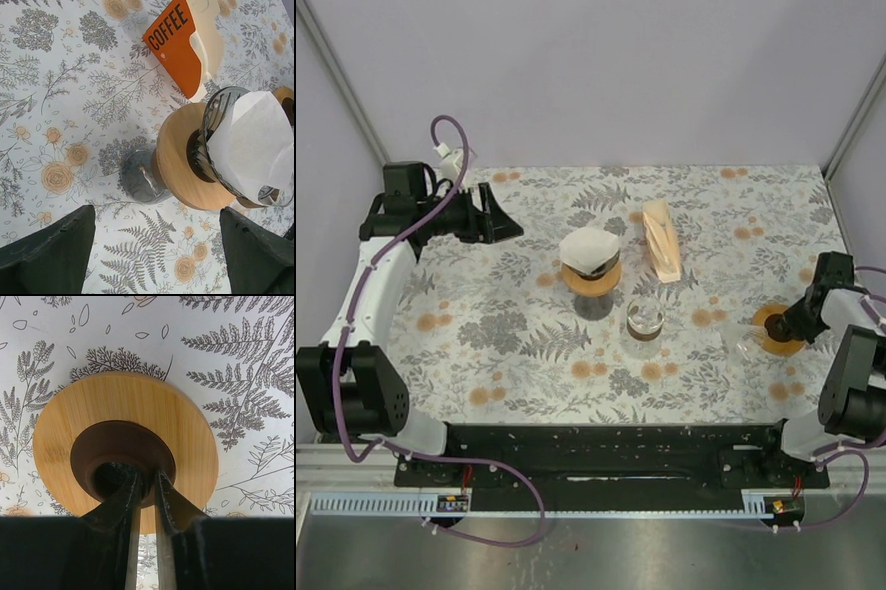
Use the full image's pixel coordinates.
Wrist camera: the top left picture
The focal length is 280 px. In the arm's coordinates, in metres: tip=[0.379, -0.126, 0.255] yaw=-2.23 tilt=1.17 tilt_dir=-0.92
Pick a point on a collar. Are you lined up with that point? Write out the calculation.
Collar: at (177, 169)
Going straight down, the gripper lands at: (55, 228)
Offset right in the image ≈ 0.085 m
Offset up in the image ≈ 0.058 m
Image right, in the arm's axes = (cos(yaw), sin(yaw)) = (cos(-2.23), sin(-2.23)) = (-0.612, -0.790)
Image up, in the arm's axes = (-sin(yaw), cos(yaw)) = (0.790, -0.612)
Move = offset right × image right + offset up × image up = 0.085 × (-0.612, -0.790) + 0.058 × (0.790, -0.612) = (-0.006, -0.103) m
New position = tip + move = (0.379, -0.126) + (-0.006, -0.103) = (0.373, -0.229) m
Distance to move = √((-0.006)² + (-0.103)²) = 0.103 m
Lined up (within 0.02 m)? 0.103 ≥ 0.02, so no
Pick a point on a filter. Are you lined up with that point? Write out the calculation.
Filter: at (250, 148)
Going straight down, the gripper lands at: (55, 228)
Offset right in the image ≈ 0.105 m
Offset up in the image ≈ 0.062 m
Image right, in the arm's axes = (cos(yaw), sin(yaw)) = (cos(-2.23), sin(-2.23)) = (-0.612, -0.790)
Image up, in the arm's axes = (-sin(yaw), cos(yaw)) = (0.790, -0.612)
Move = offset right × image right + offset up × image up = 0.105 × (-0.612, -0.790) + 0.062 × (0.790, -0.612) = (-0.015, -0.121) m
New position = tip + move = (0.379, -0.126) + (-0.015, -0.121) = (0.364, -0.247) m
Distance to move = √((-0.015)² + (-0.121)²) = 0.122 m
Lined up (within 0.02 m)? 0.122 ≥ 0.02, so no
